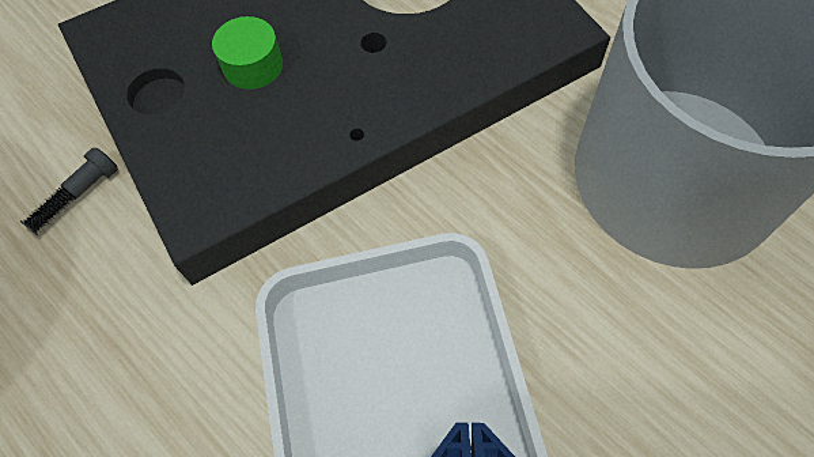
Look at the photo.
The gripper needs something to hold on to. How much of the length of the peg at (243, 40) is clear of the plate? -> 1.4 cm.
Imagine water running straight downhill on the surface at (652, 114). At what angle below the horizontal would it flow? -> 90 degrees.
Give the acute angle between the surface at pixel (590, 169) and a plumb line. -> 0 degrees.
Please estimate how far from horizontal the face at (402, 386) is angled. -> 0 degrees.
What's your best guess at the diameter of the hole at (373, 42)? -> 1.1 cm.
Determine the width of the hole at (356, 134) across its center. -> 0.6 cm.
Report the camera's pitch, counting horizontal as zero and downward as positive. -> 64 degrees.
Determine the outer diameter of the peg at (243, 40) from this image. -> 2.4 cm.
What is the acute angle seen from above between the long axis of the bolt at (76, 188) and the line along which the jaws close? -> 54 degrees.
